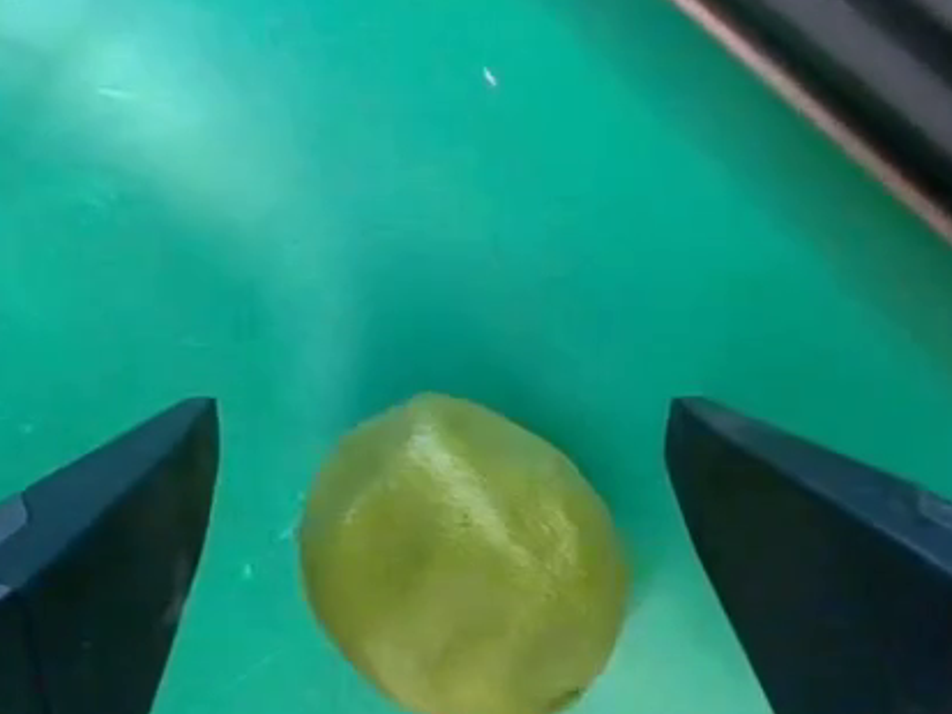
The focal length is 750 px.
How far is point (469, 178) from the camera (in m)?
0.15
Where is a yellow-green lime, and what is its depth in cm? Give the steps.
Position in the image: (464, 558)
Edge pixels: (340, 441), (587, 688)
Size in the image = sqrt((587 - 340)^2 + (688 - 441)^2) = 349 px
True size ≈ 5.4 cm
Depth = focal length * true size / size in the image = 750 * 5.4 / 349 = 11.6 cm
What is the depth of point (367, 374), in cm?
15.7
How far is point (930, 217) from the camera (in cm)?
12.5
